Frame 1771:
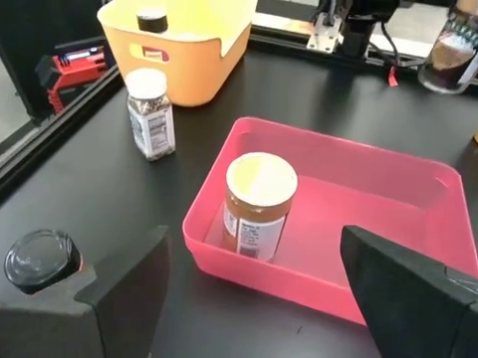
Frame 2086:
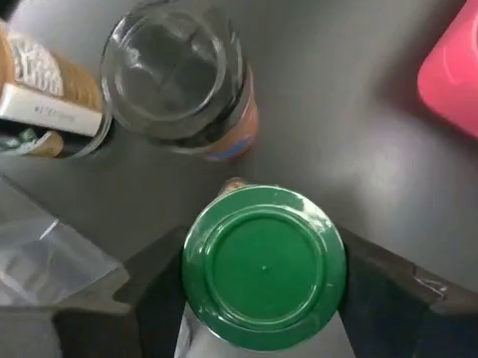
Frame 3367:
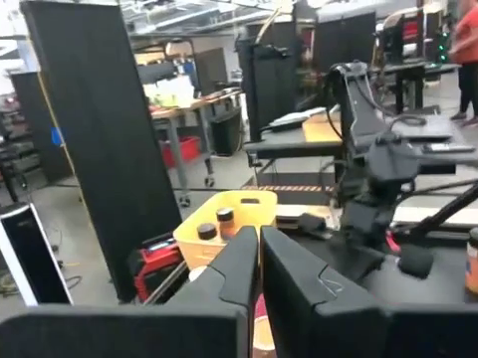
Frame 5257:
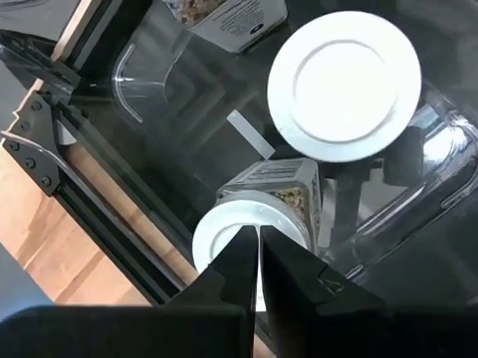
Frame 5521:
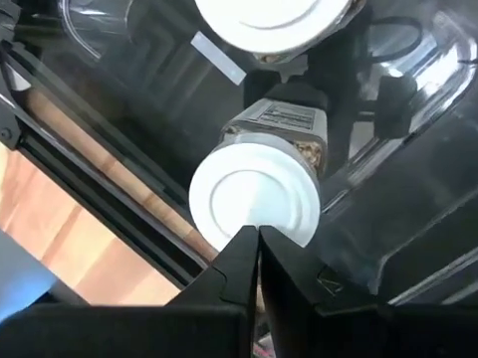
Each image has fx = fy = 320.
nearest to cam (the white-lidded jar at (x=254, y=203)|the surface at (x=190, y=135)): the white-lidded jar at (x=254, y=203)
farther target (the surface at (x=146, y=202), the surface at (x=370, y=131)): the surface at (x=146, y=202)
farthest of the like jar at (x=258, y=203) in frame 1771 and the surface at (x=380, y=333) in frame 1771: the like jar at (x=258, y=203) in frame 1771
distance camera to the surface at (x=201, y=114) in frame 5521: 215 millimetres
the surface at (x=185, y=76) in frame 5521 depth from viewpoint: 208 millimetres
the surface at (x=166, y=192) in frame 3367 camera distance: 2103 millimetres
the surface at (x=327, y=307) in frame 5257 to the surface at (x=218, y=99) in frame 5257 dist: 184 millimetres
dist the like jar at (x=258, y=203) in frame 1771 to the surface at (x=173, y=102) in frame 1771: 310 millimetres
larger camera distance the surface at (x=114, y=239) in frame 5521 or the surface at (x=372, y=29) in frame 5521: the surface at (x=114, y=239) in frame 5521
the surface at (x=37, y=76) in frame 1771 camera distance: 1547 millimetres
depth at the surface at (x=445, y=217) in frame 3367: 718 millimetres
